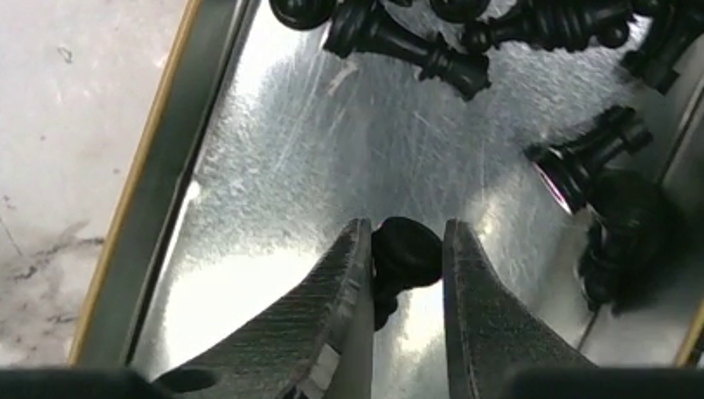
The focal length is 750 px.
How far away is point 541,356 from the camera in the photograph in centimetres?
8.0

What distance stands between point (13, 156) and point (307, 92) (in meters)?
0.079

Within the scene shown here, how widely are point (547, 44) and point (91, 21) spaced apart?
0.369 ft

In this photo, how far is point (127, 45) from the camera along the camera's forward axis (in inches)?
7.61

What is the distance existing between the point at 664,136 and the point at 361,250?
0.333ft

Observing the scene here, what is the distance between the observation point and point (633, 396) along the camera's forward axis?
0.033m

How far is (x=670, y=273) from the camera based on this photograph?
0.561 feet

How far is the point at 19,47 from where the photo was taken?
19.6cm

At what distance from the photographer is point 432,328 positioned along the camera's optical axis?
0.208 m

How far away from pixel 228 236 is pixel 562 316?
92 mm

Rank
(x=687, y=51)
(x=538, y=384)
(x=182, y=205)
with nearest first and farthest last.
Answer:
(x=538, y=384) < (x=687, y=51) < (x=182, y=205)

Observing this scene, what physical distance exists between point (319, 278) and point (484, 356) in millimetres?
37

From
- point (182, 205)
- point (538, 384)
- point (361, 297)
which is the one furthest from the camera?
point (182, 205)

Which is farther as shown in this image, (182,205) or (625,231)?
(182,205)

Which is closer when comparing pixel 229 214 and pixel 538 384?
pixel 538 384

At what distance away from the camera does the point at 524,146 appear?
0.624 feet

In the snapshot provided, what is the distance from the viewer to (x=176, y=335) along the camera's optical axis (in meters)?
0.213

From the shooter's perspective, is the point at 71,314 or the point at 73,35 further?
the point at 71,314

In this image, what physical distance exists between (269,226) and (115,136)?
46 millimetres

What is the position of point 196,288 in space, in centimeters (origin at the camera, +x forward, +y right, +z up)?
(20.9, -4.0, -2.3)

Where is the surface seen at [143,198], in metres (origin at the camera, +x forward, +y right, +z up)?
(0.165, -0.043, 0.000)

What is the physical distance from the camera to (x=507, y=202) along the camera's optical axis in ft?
0.639

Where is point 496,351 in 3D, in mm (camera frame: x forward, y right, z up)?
(82, 16, -17)
